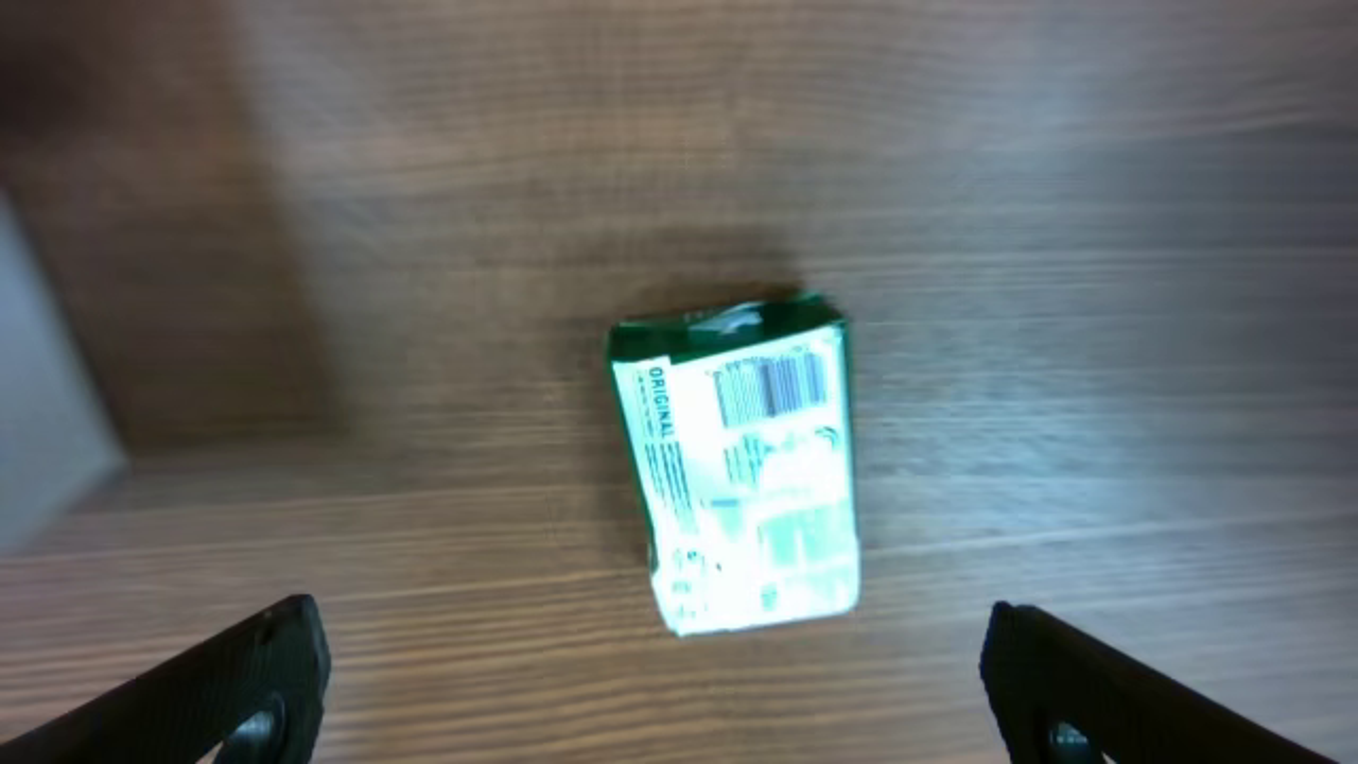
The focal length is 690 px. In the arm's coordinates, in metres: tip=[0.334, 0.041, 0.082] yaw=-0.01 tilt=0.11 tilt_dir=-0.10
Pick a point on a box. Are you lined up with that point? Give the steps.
Box: at (728, 374)
Going straight down, the gripper lands at: (640, 410)
Gap right in the picture ≈ 0.020 m
Gap up in the picture ≈ 0.008 m
Picture right, in the arm's axes = (cos(yaw), sin(yaw)) = (cos(-0.01), sin(-0.01)) = (1.000, -0.010)
Picture up, in the arm's axes = (-sin(yaw), cos(yaw)) = (0.010, 1.000)
Move = gap right × picture right + gap up × picture up = 0.020 × (1.000, -0.010) + 0.008 × (0.010, 1.000) = (0.020, 0.008) m
Goal = tip + move = (0.334, 0.041) + (0.020, 0.008) = (0.354, 0.049) m
Length of the move = √(0.020² + 0.008²) = 0.022 m
Lined up (within 0.02 m)? 0.022 ≥ 0.02, so no
